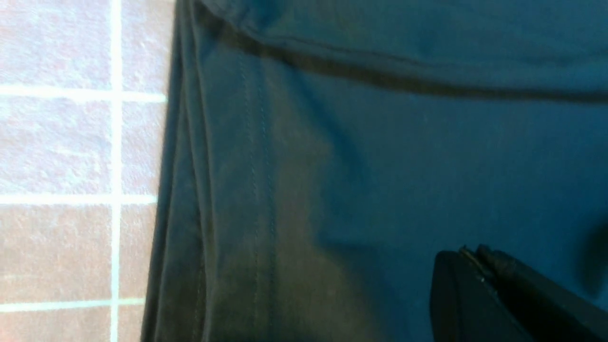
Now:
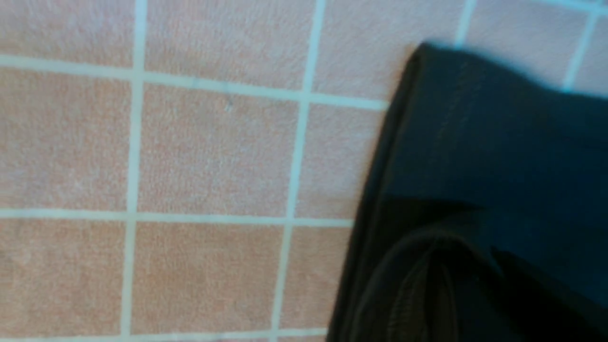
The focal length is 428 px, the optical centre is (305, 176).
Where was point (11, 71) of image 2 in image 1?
out of view
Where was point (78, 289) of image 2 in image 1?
out of view
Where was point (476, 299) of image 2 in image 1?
on the gripper
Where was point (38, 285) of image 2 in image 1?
out of view
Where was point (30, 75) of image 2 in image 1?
out of view
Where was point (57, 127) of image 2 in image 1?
out of view
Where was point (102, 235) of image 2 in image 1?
out of view
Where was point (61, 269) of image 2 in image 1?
out of view
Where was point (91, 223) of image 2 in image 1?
out of view
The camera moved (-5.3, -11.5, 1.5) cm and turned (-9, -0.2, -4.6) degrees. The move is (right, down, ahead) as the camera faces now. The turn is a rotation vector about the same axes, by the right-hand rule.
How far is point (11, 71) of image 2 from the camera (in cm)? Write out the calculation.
Same point in image 1: out of view, so can't triangulate
Depth by eye ≈ 10.7 cm
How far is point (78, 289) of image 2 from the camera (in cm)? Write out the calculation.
Same point in image 1: out of view, so can't triangulate
Depth by eye ≈ 12.6 cm
